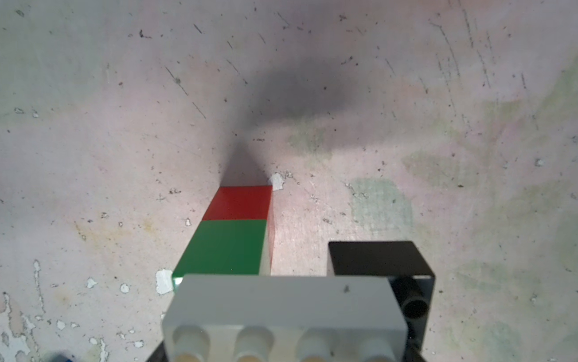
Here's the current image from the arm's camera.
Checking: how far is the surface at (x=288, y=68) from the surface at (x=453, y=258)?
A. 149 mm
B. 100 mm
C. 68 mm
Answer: A. 149 mm
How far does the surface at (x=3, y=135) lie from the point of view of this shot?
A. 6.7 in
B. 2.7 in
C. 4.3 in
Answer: A. 6.7 in
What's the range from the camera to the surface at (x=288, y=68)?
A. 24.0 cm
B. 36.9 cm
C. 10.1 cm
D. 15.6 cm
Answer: D. 15.6 cm
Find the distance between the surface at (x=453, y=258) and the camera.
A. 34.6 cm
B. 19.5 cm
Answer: B. 19.5 cm
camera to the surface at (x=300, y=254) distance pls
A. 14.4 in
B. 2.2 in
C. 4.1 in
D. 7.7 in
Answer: D. 7.7 in
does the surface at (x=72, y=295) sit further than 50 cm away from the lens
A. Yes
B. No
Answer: B. No
